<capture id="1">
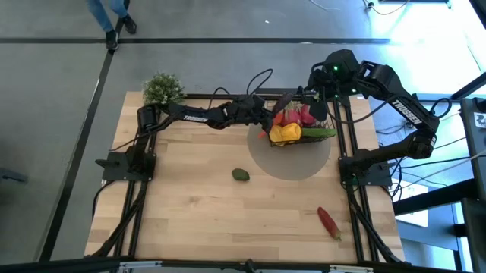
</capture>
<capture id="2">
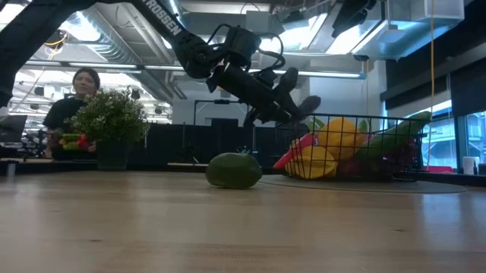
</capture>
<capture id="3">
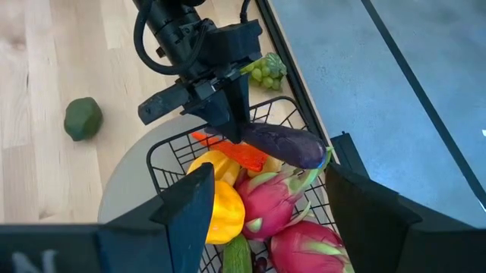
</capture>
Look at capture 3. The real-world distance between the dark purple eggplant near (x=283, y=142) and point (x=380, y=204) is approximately 6.6 in.
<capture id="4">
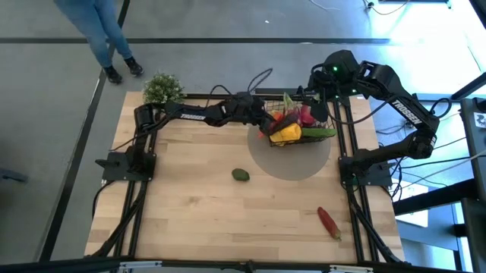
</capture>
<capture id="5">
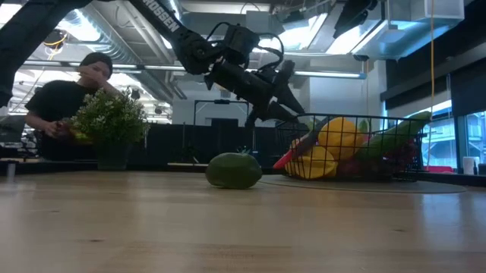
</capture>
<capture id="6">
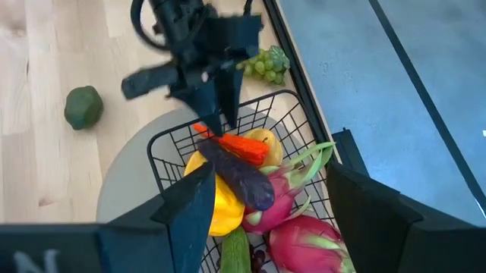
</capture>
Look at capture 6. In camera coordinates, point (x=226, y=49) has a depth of 10.1 in.
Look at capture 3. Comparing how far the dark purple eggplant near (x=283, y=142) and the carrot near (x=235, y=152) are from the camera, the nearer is the dark purple eggplant.
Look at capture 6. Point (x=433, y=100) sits 58.4 in from the camera.
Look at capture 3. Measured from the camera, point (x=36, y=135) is 16.4 in away.
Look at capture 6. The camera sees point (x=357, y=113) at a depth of 54.1 in.
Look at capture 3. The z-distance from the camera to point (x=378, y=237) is 2.7 in.
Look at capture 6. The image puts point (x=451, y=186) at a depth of 52.1 in.
